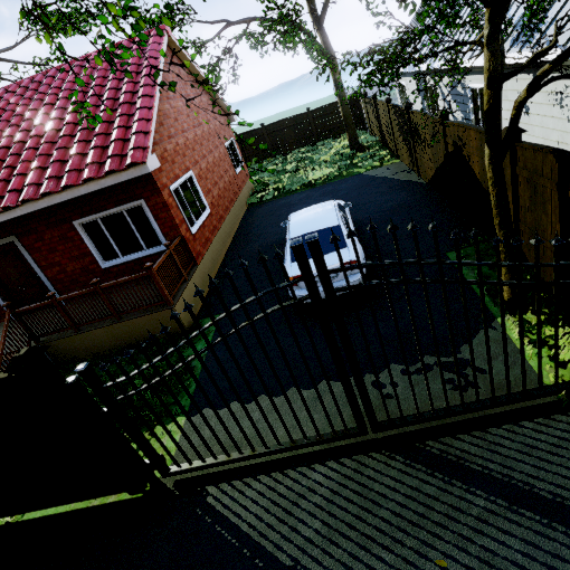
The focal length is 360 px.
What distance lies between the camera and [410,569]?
3570mm

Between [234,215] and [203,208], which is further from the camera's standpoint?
[234,215]

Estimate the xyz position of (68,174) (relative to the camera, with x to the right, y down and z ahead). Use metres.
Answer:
(-4.90, -2.56, 8.37)

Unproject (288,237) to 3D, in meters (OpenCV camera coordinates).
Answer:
(0.11, -1.08, 7.81)

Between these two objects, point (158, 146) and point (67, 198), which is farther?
point (158, 146)

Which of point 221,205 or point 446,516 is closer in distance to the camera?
point 446,516

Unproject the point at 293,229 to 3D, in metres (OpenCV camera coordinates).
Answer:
(0.21, -1.27, 7.95)

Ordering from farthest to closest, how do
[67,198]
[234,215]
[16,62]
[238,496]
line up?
[16,62] > [234,215] > [67,198] > [238,496]

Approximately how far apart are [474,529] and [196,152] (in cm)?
1175

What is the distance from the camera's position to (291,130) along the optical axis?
2399 centimetres

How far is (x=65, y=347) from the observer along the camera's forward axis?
29.3 feet

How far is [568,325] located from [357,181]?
1036 cm

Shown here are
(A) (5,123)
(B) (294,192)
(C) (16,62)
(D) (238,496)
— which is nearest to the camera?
(D) (238,496)

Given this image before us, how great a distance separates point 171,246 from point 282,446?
567cm

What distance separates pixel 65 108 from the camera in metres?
10.2

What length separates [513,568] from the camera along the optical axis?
10.8 feet

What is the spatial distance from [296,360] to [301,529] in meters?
2.65

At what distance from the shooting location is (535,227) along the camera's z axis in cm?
554

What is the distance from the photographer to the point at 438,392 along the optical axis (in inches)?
196

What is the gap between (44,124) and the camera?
10.1m

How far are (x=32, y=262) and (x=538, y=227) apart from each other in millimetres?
11769

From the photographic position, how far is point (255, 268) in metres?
10.3

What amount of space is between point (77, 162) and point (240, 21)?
12229 millimetres
